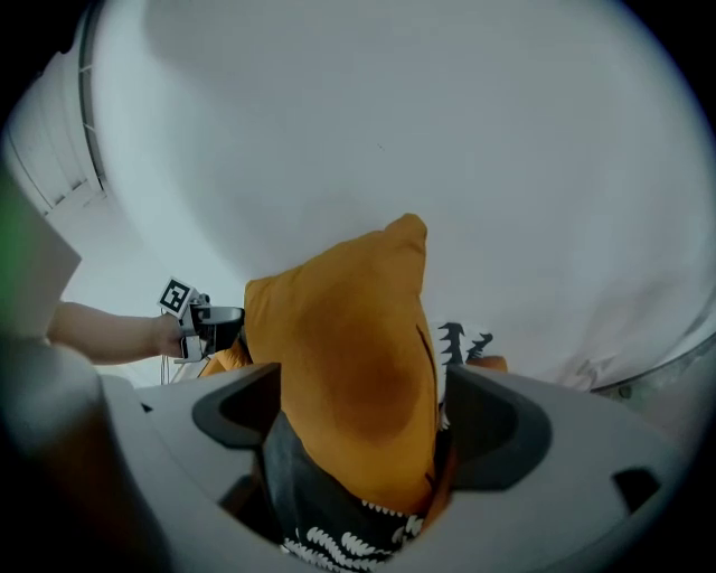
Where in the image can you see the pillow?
(358, 382)

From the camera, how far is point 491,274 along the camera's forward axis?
0.491 ft

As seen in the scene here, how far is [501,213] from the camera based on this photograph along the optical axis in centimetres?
10.9

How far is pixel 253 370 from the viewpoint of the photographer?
8.3 centimetres

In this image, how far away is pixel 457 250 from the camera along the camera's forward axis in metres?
0.149

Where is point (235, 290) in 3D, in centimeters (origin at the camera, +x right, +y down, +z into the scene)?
(-37.0, 1.7, 44.0)

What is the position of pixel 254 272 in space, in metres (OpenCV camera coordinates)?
(-0.219, -0.026, 0.320)

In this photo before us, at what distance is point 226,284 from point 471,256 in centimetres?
59.7

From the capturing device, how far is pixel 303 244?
0.216 meters

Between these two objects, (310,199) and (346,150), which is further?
(310,199)

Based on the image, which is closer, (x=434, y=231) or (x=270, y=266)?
(x=434, y=231)

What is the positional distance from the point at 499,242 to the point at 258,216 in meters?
0.288

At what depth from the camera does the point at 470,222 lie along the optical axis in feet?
0.414

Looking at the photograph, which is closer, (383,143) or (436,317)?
(383,143)

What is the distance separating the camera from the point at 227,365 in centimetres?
68.3

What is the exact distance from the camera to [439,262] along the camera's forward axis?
6.52 inches

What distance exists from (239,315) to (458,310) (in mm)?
366

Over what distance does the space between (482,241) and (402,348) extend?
0.121m
